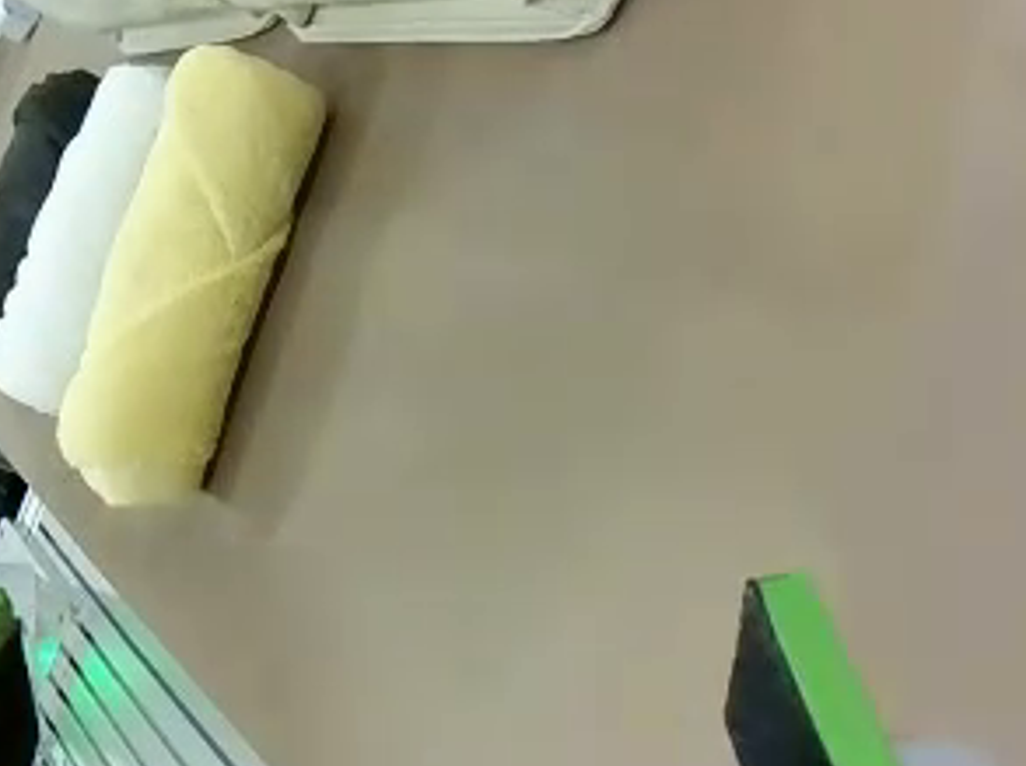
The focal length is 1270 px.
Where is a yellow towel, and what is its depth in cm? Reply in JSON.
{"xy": [208, 222], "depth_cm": 59.1}
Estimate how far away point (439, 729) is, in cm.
42.3
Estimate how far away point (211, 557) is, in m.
0.585
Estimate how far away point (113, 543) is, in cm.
67.7
